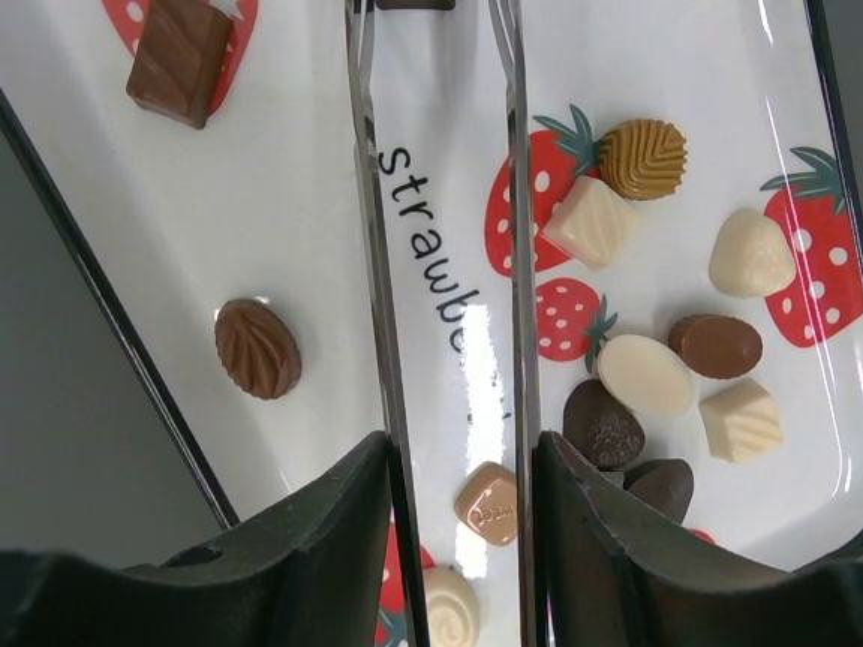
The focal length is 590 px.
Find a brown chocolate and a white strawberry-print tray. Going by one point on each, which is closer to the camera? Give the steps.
Brown chocolate: at (721, 348), depth: about 22.2 cm
White strawberry-print tray: at (237, 208), depth: about 19.3 cm
Comparison: 19.3 < 22.2
Closer: white strawberry-print tray
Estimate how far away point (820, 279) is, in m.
0.238
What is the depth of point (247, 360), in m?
0.200
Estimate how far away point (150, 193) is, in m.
0.186
